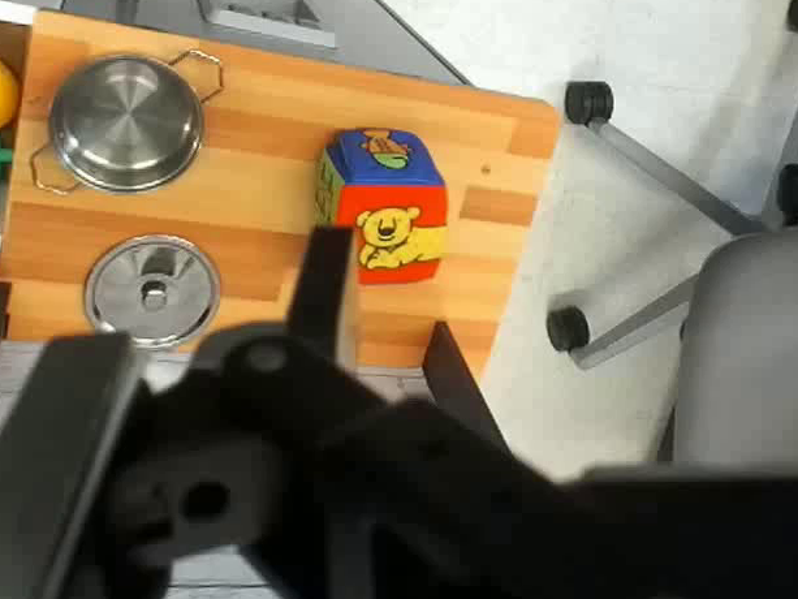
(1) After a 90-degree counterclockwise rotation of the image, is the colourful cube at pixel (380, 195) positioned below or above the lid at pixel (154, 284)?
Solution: above
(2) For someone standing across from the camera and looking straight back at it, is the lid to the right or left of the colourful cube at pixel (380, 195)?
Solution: right
